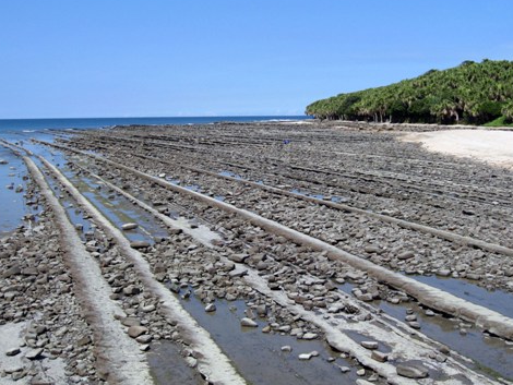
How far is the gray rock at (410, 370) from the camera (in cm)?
668.0
